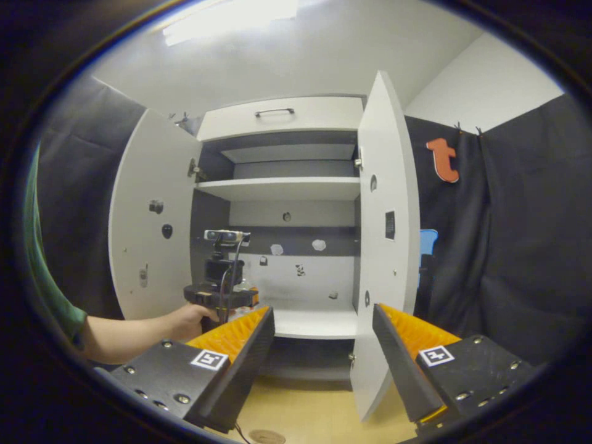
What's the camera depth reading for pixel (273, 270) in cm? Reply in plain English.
Somewhere near 76.0 centimetres.
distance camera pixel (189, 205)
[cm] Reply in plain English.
Its depth is about 53.0 centimetres.
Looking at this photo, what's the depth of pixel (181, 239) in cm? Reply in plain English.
49.6 centimetres.
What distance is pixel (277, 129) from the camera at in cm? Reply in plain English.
Its depth is about 52.2 centimetres.
